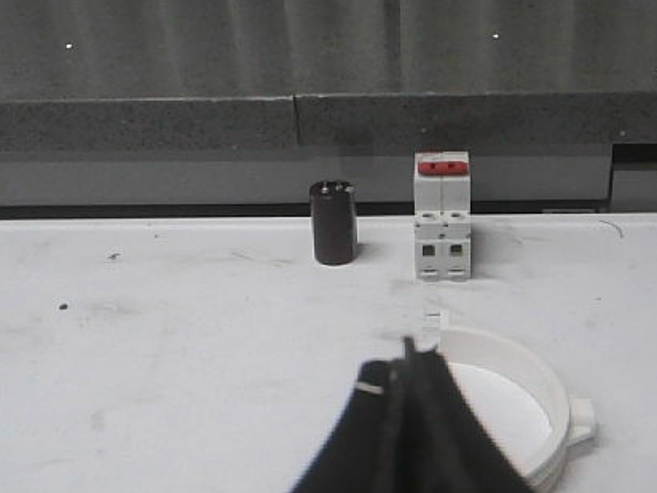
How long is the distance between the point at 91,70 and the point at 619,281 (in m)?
0.442

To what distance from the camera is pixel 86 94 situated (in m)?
0.591

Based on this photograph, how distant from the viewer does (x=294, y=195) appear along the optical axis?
60.4cm

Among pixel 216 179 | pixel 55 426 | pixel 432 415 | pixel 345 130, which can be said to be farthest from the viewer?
pixel 216 179

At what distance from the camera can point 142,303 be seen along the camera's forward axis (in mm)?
507

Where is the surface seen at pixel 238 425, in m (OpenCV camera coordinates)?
(-0.044, 0.087, 0.398)

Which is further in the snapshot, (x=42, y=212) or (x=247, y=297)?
(x=42, y=212)

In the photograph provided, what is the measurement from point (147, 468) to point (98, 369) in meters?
0.090

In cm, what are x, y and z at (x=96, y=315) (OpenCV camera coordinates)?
(-14.1, 4.1, 50.0)

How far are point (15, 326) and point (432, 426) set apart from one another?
1.483 ft

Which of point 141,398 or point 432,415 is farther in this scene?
point 141,398

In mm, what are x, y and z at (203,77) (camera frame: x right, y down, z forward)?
(-97, -132, 618)

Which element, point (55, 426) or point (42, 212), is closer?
point (55, 426)

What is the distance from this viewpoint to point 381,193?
1.948 feet

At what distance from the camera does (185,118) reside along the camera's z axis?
0.572 metres

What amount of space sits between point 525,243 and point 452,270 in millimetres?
71

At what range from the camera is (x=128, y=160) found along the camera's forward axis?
603mm

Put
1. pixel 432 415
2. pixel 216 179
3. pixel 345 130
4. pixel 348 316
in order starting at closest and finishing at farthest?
pixel 432 415 → pixel 348 316 → pixel 345 130 → pixel 216 179

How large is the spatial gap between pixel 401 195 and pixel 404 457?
1.675ft

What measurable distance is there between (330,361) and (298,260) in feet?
0.382

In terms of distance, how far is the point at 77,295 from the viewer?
521mm

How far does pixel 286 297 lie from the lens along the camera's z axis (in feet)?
1.638

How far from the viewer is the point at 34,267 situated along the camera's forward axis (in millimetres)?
561
